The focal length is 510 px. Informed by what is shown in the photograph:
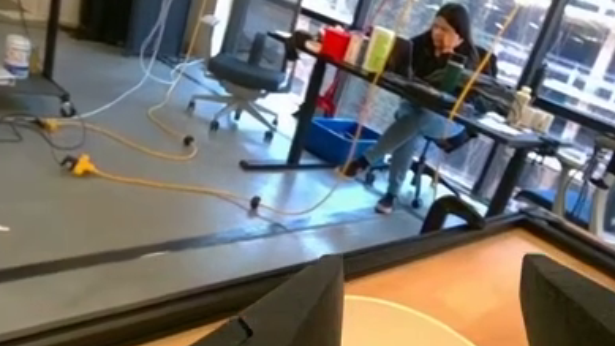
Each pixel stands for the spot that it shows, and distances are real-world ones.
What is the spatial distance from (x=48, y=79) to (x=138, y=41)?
158.0cm

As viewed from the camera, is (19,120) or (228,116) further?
(228,116)

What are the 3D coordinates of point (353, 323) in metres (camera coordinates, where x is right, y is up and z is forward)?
(0.030, -0.097, 0.325)

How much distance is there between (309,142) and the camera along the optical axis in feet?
12.029

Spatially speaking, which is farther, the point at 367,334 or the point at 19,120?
the point at 19,120

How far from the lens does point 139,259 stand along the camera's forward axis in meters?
1.955

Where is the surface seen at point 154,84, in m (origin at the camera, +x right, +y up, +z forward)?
(-1.159, 0.677, 4.137)

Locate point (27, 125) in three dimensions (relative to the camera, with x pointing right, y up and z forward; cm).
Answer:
(-140.0, 23.6, 278.4)

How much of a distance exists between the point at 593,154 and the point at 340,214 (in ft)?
6.187

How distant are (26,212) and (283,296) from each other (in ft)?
7.331

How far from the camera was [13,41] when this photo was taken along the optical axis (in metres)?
2.961

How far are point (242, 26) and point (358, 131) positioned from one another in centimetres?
121.3

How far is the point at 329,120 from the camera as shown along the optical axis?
3648 millimetres

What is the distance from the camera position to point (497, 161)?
10.809ft

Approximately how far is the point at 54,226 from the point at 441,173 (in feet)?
8.048

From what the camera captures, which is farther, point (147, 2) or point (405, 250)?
point (147, 2)

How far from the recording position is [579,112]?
3156 millimetres

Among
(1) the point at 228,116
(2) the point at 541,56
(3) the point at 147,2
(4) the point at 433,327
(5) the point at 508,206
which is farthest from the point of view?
(3) the point at 147,2

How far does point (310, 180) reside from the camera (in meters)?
3.221

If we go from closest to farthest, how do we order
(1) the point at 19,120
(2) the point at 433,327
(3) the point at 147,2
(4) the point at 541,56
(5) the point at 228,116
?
(2) the point at 433,327
(1) the point at 19,120
(4) the point at 541,56
(5) the point at 228,116
(3) the point at 147,2

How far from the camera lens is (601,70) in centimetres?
308.6

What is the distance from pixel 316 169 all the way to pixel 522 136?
1.599 meters

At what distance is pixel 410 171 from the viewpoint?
344.6 centimetres
